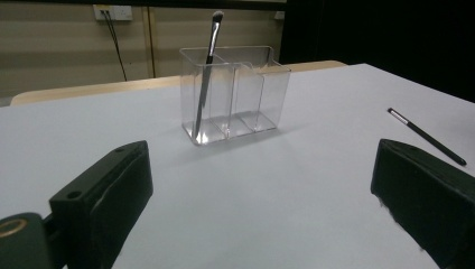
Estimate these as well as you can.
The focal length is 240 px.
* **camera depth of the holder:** 273 millimeters
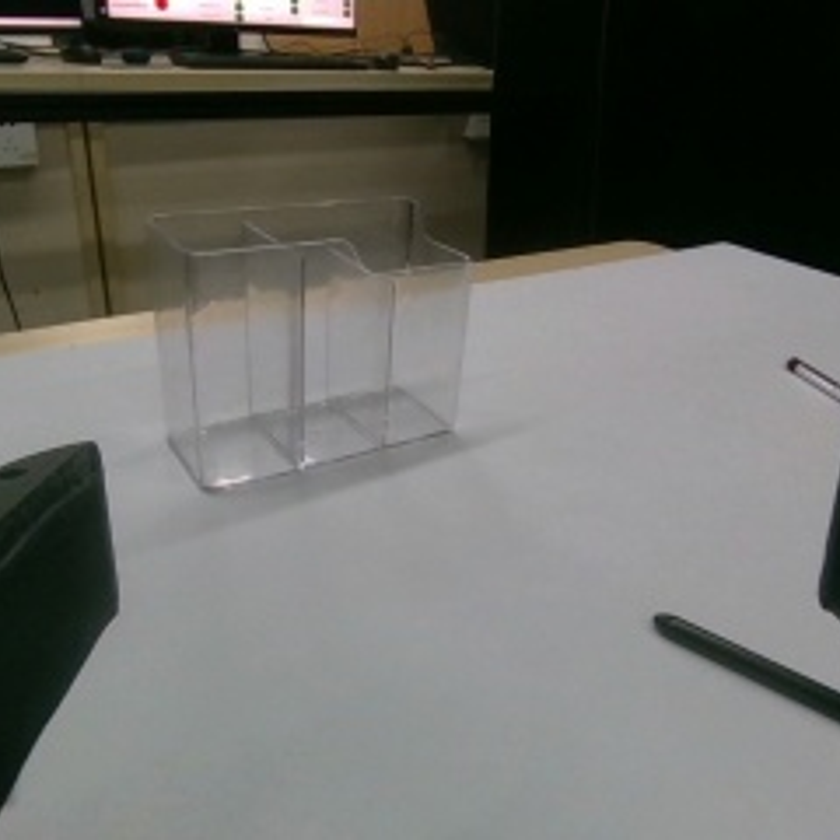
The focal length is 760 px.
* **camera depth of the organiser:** 298 millimeters
